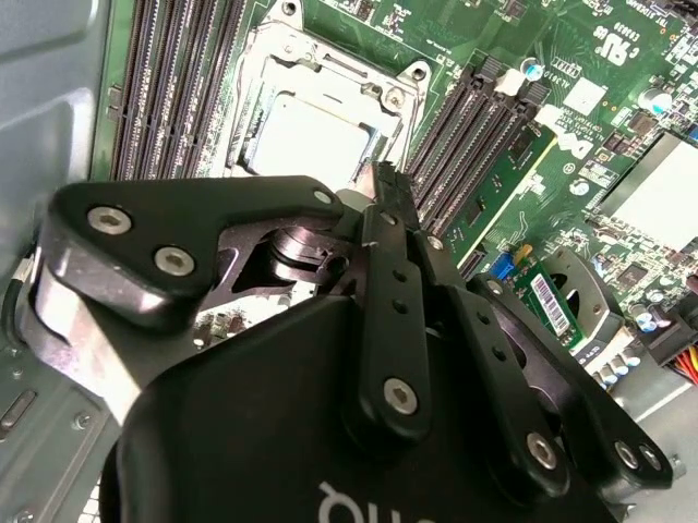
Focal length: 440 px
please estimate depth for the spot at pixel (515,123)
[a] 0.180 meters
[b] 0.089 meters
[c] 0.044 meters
a
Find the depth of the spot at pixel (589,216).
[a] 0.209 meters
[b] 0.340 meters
a
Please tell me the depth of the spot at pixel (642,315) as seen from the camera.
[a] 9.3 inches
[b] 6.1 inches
a
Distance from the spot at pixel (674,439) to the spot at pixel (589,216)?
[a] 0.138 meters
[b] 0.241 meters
a
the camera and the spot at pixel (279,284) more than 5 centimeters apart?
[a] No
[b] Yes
b
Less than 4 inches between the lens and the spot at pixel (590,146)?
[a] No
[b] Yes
a
